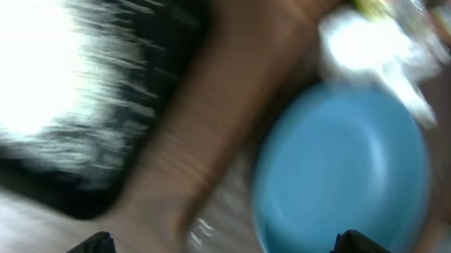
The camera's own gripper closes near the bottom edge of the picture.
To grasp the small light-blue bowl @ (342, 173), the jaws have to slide right.
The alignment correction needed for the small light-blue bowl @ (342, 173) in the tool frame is 0.13 meters right and 0.12 meters down.
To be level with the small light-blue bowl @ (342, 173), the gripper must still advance 0.23 meters.
